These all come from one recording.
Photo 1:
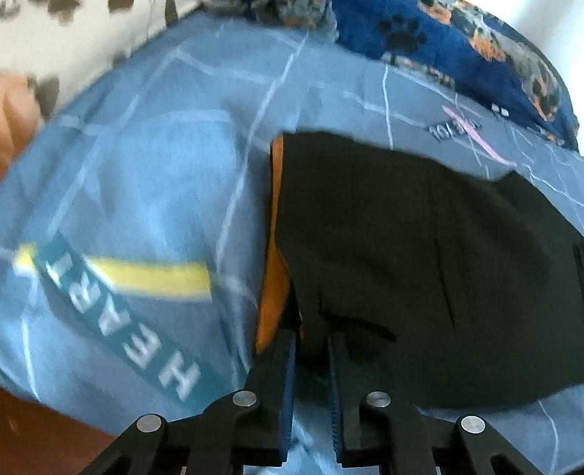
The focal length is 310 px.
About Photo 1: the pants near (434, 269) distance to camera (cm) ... 17.1
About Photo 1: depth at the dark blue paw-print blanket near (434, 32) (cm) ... 36.7
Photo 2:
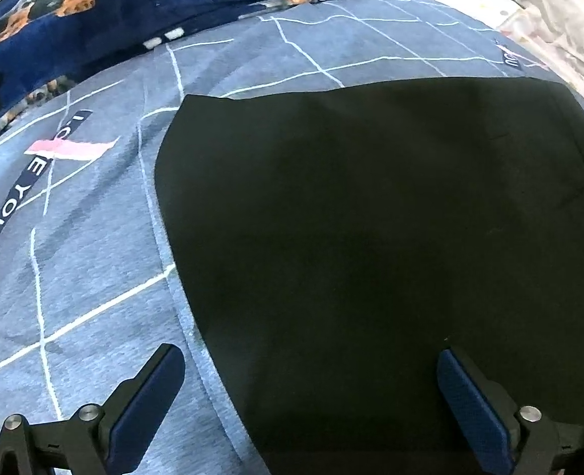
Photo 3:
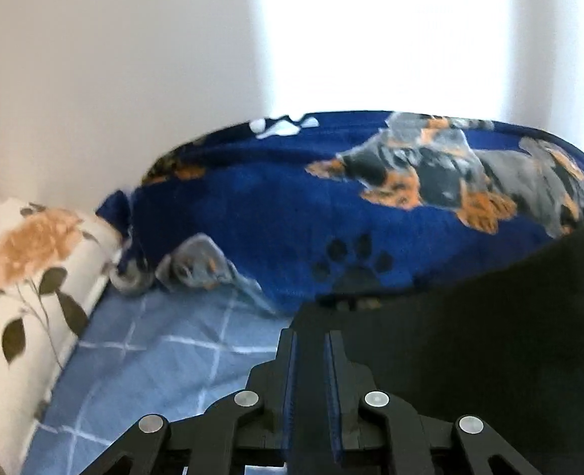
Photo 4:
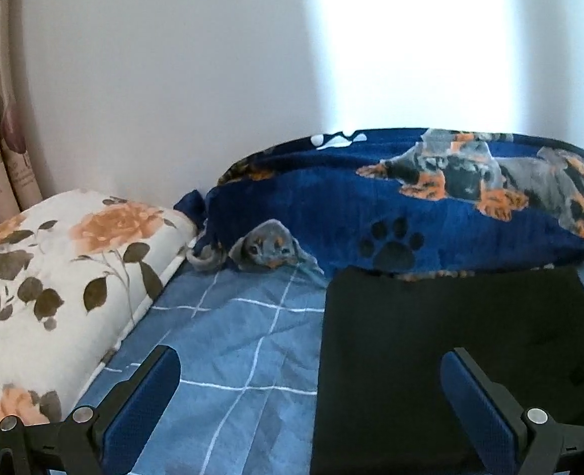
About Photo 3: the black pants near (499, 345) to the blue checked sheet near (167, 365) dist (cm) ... 29.2
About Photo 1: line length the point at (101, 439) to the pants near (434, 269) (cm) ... 21.2
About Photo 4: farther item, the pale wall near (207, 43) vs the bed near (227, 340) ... pale wall
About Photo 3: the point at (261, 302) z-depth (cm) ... 33.6
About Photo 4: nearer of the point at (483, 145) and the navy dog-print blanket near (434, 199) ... navy dog-print blanket near (434, 199)
